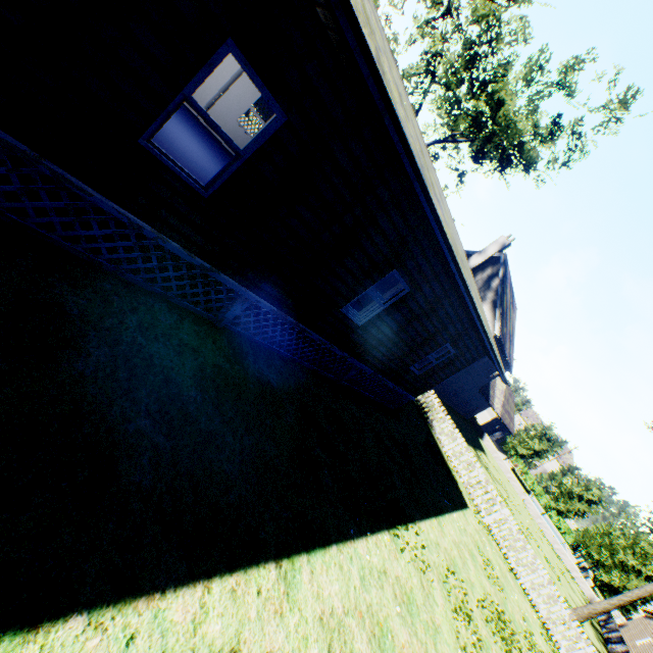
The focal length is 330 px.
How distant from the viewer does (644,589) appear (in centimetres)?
1833

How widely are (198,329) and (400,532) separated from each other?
22.3 ft

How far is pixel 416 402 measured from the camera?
64.0ft

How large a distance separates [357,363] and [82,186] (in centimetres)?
762

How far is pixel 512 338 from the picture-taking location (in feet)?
106

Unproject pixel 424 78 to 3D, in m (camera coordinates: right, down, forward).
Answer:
(7.86, -19.83, 26.06)

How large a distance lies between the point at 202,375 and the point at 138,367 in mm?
1138

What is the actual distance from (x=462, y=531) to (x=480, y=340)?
23.5 ft

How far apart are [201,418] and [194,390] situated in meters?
0.49

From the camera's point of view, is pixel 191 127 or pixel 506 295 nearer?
pixel 191 127

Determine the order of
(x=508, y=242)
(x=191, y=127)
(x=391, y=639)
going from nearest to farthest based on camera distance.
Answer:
(x=391, y=639) → (x=191, y=127) → (x=508, y=242)

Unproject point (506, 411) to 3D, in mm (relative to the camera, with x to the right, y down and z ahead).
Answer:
(29285, 13854, 53094)

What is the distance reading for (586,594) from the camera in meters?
32.2

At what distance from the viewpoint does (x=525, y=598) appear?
45.3ft

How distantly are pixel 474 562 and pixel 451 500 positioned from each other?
242 centimetres

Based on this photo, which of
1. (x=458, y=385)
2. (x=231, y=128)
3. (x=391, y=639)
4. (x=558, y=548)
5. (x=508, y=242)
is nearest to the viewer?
(x=391, y=639)

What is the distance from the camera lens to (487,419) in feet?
154

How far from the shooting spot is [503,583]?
12.5m

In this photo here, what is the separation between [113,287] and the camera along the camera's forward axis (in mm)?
5035

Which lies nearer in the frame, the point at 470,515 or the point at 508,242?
the point at 470,515

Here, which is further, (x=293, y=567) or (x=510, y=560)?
(x=510, y=560)

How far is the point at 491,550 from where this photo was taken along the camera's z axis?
45.4 feet

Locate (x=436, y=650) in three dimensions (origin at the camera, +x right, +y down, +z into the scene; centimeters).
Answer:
(211, 622, 627)
